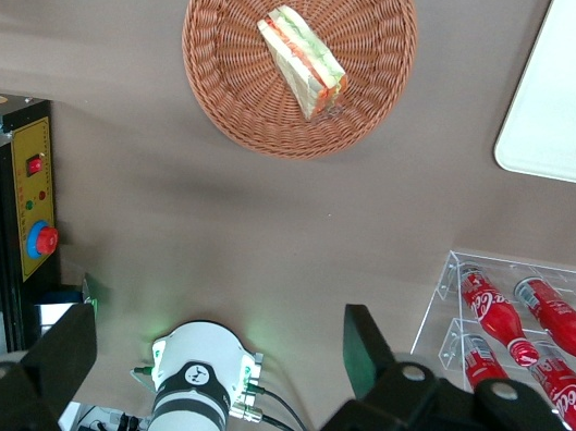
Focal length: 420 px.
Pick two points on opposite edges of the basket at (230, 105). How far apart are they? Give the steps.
Physical span ≈ 28.7 cm
Edge pixels: (187, 8), (411, 64)
Span in pixels = √((411 - 187)² + (64 - 8)²) = 231 px
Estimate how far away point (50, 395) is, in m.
0.12
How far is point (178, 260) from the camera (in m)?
0.72
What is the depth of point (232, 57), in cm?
58.0
